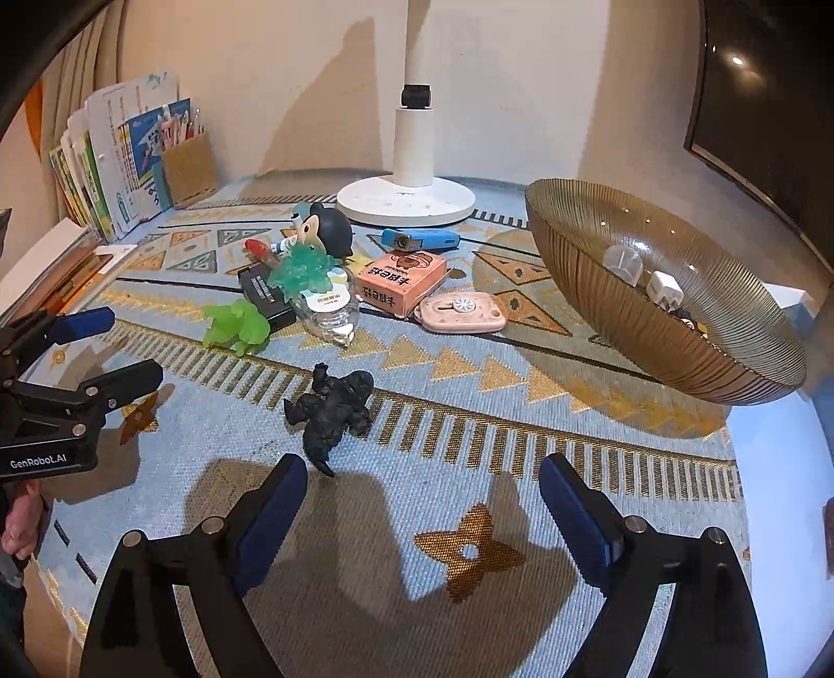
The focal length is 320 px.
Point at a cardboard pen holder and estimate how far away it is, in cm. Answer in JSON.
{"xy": [192, 180], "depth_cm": 36.9}
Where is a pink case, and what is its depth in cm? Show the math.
Pixel: (453, 312)
Endpoints: (414, 312), (503, 312)
Span in pixels = 503 − 414 = 89 px
True span ≈ 5.6 cm
Depth = focal length × true span / span in pixels = 320 × 5.6 / 89 = 20.1 cm
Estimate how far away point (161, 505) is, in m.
0.109
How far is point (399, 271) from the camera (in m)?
0.204
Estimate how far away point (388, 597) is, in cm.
9.9
